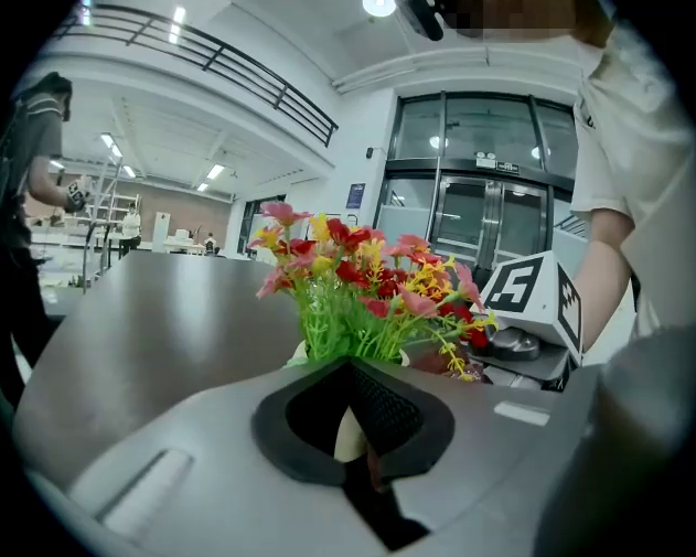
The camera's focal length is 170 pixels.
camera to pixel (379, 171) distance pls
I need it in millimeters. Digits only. 2609
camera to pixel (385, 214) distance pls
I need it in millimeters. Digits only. 2818
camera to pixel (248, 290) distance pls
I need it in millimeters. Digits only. 483
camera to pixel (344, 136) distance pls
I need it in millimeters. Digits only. 2850
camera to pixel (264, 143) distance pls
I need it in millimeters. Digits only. 2020
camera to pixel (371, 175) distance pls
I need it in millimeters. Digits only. 2554
